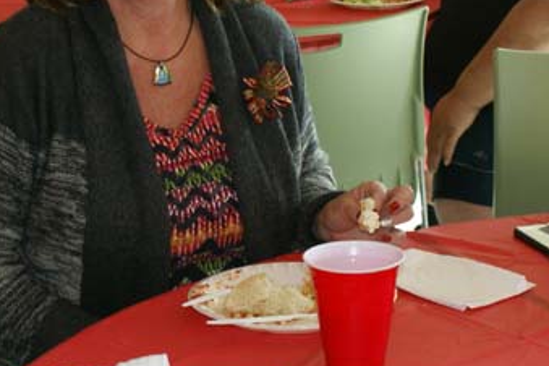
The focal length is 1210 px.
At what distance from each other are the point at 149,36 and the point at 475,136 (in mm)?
1450

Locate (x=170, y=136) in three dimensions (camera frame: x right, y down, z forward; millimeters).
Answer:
(-176, -78, 2042)

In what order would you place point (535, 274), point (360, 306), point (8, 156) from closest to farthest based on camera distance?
point (360, 306)
point (535, 274)
point (8, 156)

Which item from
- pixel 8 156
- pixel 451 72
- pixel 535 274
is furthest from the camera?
pixel 451 72

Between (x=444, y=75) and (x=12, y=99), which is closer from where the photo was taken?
(x=12, y=99)

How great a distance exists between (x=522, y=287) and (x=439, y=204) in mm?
1935

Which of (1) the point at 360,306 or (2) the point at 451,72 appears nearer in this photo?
(1) the point at 360,306

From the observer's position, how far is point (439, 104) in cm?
320

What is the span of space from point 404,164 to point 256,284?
1.67 metres

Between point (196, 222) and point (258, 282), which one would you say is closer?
point (258, 282)

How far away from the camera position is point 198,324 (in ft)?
4.91

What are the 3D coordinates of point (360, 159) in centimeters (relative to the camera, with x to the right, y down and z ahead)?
(21, -6, 300)

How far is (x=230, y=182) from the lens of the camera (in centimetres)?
206

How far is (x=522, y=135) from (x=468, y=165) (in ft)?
2.99

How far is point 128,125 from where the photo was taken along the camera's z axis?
6.52ft

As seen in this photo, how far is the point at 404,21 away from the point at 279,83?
0.90 meters

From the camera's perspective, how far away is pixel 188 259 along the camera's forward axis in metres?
2.03

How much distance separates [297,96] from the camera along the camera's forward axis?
7.41 ft

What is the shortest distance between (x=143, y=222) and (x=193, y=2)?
1.53 feet

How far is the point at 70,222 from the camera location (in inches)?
77.9

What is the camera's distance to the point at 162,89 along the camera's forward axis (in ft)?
6.89

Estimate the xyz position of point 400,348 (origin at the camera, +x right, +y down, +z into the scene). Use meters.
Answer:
(0.15, 0.19, 1.41)

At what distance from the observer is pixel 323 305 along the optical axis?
4.36 feet
